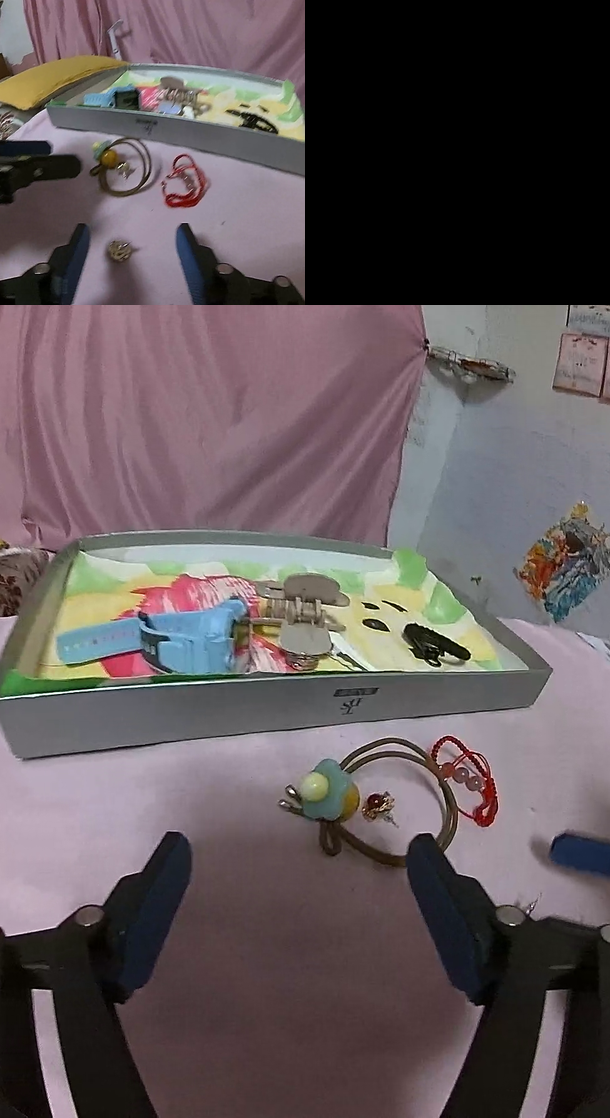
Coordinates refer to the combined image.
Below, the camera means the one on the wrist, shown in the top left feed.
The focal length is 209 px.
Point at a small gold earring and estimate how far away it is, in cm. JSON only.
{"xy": [118, 250], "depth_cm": 13.7}
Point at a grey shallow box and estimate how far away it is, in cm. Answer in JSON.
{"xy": [197, 137], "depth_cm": 19.2}
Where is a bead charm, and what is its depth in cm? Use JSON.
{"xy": [126, 168], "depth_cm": 19.2}
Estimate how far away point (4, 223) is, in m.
0.166
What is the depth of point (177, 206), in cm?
15.8
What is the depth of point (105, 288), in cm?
11.7
